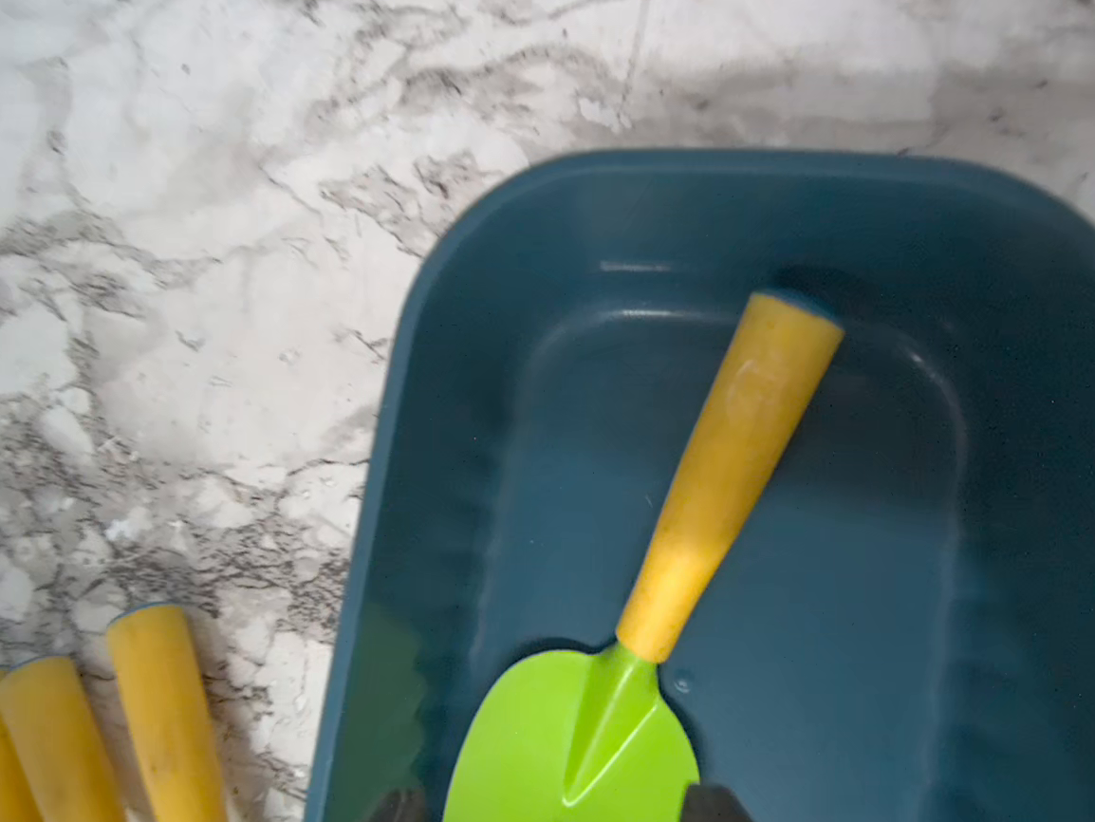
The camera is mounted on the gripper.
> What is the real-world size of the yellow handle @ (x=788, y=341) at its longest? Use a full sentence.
The longest side of the yellow handle @ (x=788, y=341) is approximately 0.098 m.
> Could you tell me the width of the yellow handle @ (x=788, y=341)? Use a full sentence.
The true width of the yellow handle @ (x=788, y=341) is 0.022 m.
